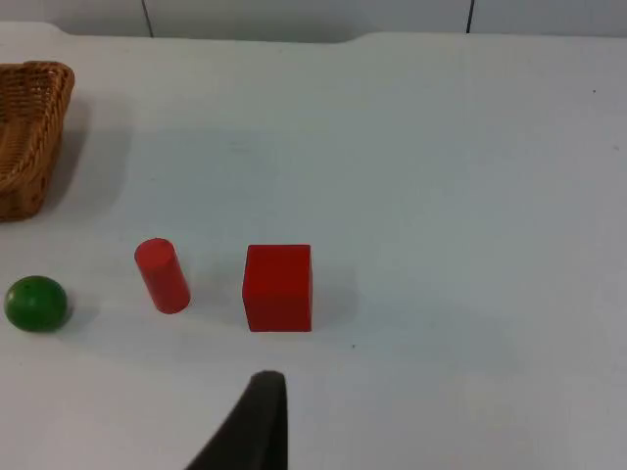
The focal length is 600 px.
**Question:** I'm about to grab the red cube at <277, 274>. How wide is it in centimetres? Digits only.
**Answer:** 4.8

**Question:** How wide is the cylinder at <155, 255>, for grasping purposes in centimetres? Digits only.
**Answer:** 2.6

**Question:** How far does the basket at <35, 88> lie from the point of view of this shot in centimetres? Digits only.
**Answer:** 61.1

**Question:** the depth at the green ball at <35, 301> in centimetres? Digits only.
**Answer:** 43.7

**Question:** What distance separates the red cube at <277, 274> from the camera in centimetres? Digits only.
**Answer:** 42.4

